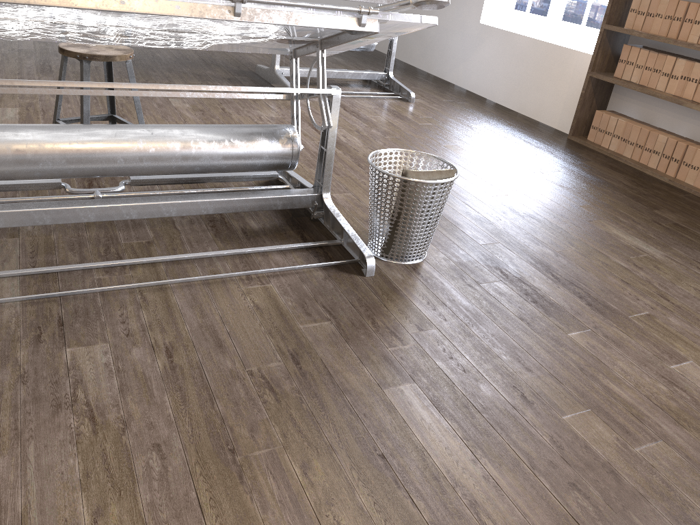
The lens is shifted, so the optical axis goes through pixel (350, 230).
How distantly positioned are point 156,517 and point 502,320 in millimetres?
1289

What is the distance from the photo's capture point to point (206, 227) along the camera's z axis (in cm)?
241

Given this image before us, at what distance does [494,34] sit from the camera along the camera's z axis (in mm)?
5319

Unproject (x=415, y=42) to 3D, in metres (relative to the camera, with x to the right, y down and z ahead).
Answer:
(0.70, -1.99, 6.41)

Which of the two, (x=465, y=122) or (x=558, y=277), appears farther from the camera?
(x=465, y=122)

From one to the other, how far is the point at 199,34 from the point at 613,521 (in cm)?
195

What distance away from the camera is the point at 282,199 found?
8.08 feet

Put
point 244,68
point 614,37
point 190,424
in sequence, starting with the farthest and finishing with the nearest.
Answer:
point 244,68 → point 614,37 → point 190,424

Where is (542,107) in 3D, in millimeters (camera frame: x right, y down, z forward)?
(1552, -994, 4883)

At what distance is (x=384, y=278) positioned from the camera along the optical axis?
2.24 metres

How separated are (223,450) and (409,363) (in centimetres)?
62

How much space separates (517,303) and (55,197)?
5.90ft

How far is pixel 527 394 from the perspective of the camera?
174 cm

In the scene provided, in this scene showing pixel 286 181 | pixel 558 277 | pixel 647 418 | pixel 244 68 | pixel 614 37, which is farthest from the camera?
pixel 244 68

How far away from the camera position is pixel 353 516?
1.29 metres

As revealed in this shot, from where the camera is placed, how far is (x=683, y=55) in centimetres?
395

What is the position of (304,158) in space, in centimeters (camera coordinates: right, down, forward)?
(-25, -39, 331)

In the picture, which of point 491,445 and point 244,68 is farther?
point 244,68

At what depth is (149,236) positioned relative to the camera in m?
2.28

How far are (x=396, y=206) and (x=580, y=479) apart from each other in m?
1.10

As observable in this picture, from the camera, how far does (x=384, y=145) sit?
373 cm

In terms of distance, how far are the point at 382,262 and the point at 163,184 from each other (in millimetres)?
1031

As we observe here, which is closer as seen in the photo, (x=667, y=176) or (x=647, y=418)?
(x=647, y=418)
